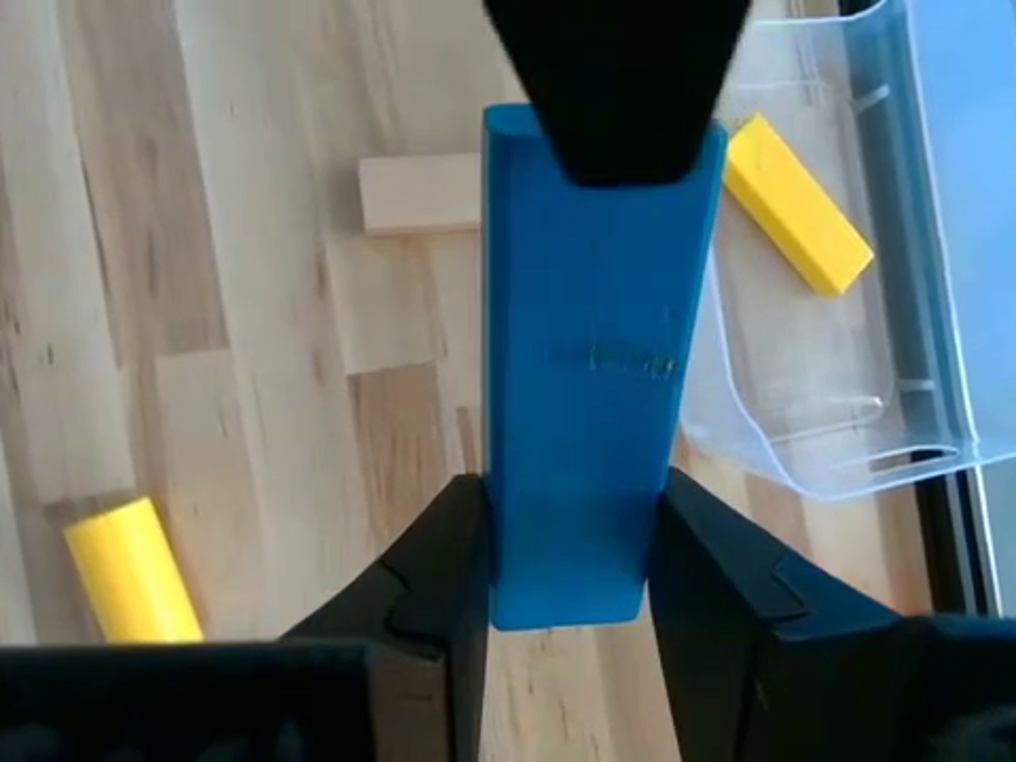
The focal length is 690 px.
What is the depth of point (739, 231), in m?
0.339
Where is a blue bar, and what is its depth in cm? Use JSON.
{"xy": [593, 250], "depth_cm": 7.7}
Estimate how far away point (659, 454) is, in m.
0.090
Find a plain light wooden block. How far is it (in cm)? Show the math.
Pixel: (420, 189)
Opposite edges: (420, 157), (423, 231)
Span in the image = sqrt((423 - 420)**2 + (231 - 157)**2) = 74 px
True span ~ 3.1 cm
Depth = focal length * true span / span in the image = 690 * 3.1 / 74 = 28.9 cm
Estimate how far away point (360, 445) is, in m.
0.293
